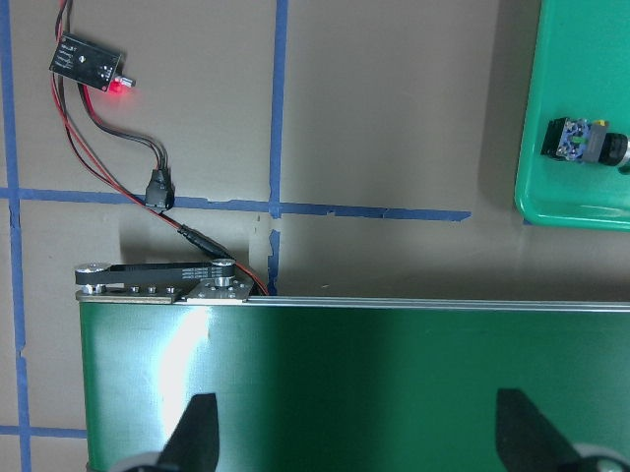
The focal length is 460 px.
in-plane offset from the gripper's centerline to the green tray at x=581, y=74: 22.6 centimeters right / 17.7 centimeters up.
the green tray at x=581, y=74 along-axis distance ahead of gripper: 28.0 centimeters.
